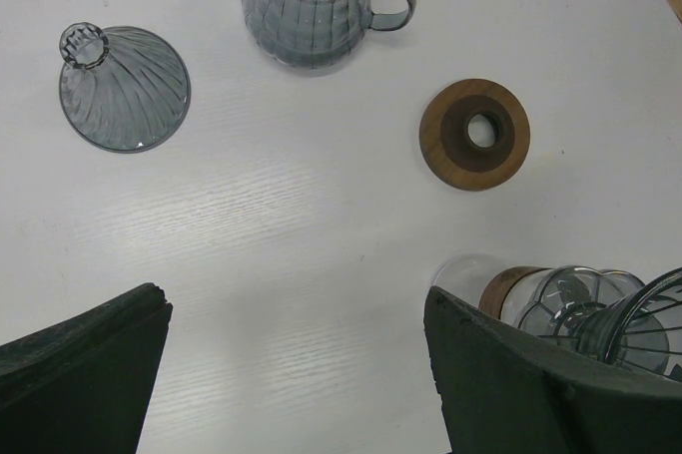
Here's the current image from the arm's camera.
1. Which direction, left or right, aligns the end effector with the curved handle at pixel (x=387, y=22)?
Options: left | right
right
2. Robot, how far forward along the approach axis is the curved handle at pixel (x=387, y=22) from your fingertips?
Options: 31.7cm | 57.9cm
31.7cm
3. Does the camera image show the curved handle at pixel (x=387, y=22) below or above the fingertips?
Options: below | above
above
